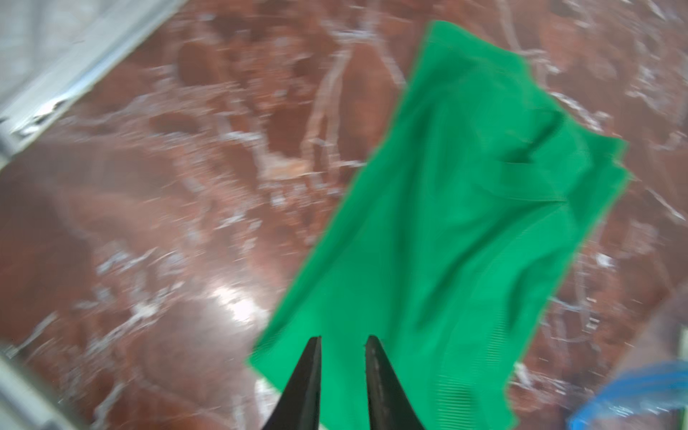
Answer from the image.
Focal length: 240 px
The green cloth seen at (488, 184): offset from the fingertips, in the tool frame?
right by 11.2 centimeters, up by 2.4 centimeters, forward by 11.2 centimeters
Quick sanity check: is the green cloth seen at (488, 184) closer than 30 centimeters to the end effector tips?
yes
